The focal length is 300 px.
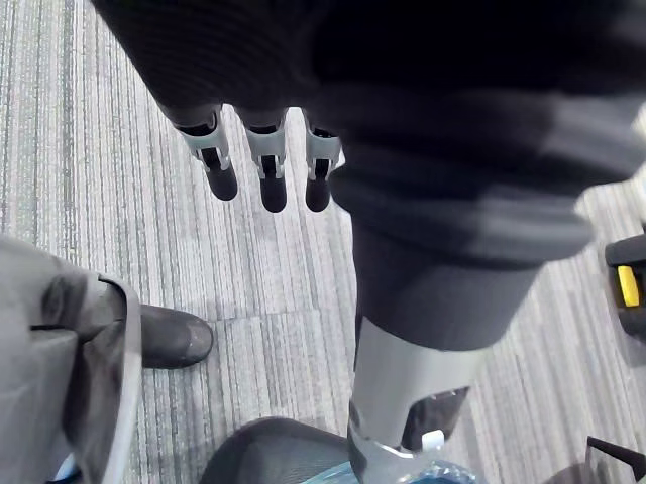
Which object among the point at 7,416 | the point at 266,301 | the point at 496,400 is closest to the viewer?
the point at 7,416

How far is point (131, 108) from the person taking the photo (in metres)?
0.417

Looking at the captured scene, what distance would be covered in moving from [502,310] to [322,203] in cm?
10.0

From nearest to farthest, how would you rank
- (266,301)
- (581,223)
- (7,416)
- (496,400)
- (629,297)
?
(581,223) < (7,416) < (266,301) < (496,400) < (629,297)

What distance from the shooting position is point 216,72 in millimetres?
62

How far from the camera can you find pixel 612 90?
3.9cm

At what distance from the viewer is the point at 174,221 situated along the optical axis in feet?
1.325

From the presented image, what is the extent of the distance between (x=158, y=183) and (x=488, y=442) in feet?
2.261

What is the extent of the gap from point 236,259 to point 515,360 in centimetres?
60.2

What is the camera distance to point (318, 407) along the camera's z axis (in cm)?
42.7

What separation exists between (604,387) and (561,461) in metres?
0.269

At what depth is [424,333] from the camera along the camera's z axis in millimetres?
69

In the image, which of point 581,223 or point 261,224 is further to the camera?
point 261,224

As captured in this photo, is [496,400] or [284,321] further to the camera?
[496,400]

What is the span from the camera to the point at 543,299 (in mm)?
733

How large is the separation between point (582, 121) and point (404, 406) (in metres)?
0.072

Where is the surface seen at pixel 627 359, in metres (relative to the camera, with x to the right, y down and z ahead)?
(0.851, 0.311, 0.861)

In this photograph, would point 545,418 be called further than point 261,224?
Yes

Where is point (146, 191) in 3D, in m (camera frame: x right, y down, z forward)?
(-0.240, -0.079, 0.399)

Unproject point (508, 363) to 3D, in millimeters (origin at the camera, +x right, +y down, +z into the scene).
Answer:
(365, 231, 625)

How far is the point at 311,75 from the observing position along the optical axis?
5.5 centimetres

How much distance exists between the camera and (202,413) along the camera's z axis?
36.6 cm

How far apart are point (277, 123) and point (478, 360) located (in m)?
0.098
